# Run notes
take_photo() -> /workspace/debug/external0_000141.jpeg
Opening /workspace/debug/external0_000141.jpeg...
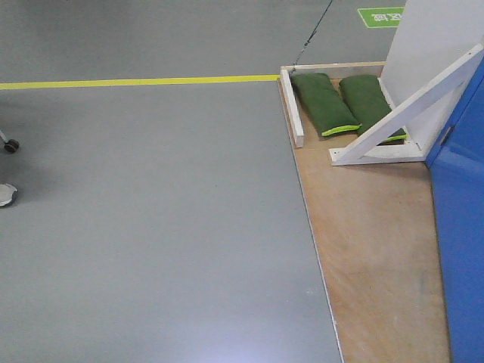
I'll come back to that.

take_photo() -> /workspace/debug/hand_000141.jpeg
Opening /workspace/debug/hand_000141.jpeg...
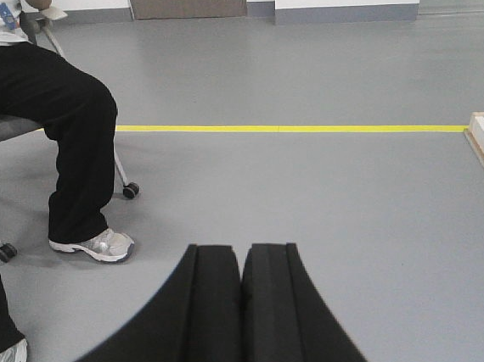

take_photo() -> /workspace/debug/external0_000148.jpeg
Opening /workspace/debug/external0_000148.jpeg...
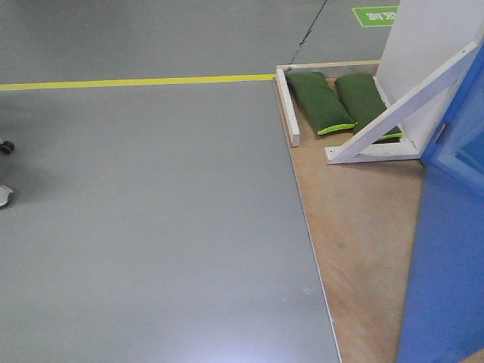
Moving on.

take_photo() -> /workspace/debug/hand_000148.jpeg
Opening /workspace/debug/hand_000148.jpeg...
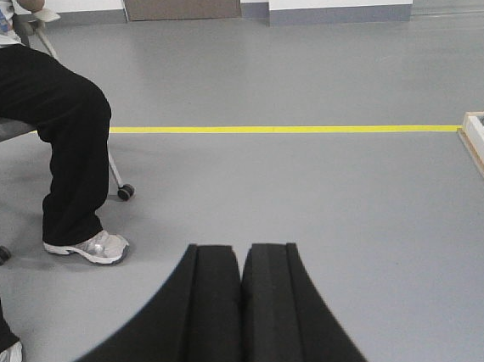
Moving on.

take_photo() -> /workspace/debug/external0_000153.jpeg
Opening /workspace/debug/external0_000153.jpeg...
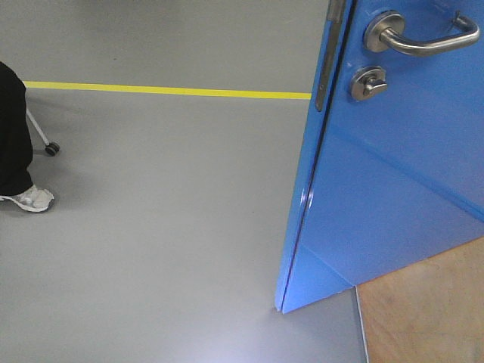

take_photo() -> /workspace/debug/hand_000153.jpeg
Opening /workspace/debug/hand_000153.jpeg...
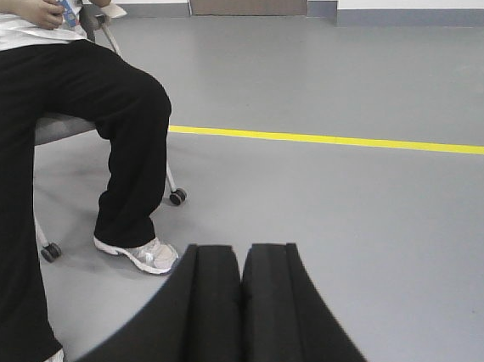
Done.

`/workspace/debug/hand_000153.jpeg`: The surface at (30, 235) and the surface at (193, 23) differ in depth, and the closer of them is the surface at (30, 235).
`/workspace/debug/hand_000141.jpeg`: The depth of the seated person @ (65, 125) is 1.16 m.
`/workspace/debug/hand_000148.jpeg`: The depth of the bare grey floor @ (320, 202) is 1.46 m.
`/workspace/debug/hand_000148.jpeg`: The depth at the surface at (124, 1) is 3.32 m.
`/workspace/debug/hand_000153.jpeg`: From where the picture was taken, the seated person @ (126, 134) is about 1.10 m away.
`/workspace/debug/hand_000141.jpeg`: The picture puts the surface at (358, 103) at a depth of 2.00 m.
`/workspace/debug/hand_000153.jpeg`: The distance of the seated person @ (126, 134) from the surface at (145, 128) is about 0.05 m.
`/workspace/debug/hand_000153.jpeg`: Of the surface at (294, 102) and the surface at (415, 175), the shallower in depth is the surface at (415, 175).
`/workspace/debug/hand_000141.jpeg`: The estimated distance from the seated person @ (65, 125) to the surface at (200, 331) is 1.18 m.
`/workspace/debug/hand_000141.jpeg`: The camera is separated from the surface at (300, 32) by 2.86 m.
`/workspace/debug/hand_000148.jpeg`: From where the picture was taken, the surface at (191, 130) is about 1.94 m away.
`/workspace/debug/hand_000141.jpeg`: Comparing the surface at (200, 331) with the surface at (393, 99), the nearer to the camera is the surface at (200, 331).
